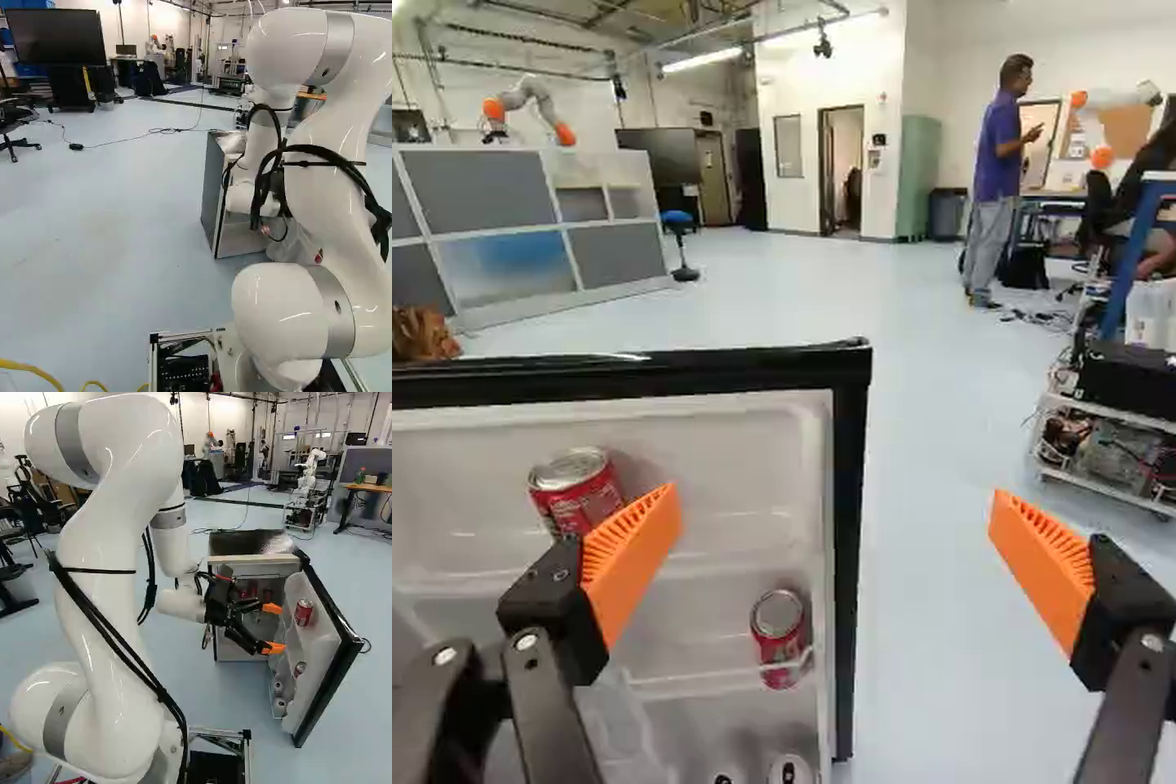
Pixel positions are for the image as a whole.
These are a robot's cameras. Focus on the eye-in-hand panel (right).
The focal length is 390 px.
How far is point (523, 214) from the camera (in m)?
2.984
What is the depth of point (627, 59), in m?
6.598
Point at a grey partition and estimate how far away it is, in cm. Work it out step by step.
Location: (482, 245)
Edge pixels: (497, 149), (497, 322)
Size in the image = 322 - 149 = 173 px
Physical size ≈ 125.9 cm
Depth = focal length · physical size / size in the image = 390 · 125.9 / 173 = 283.8 cm
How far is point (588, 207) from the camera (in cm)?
334.7
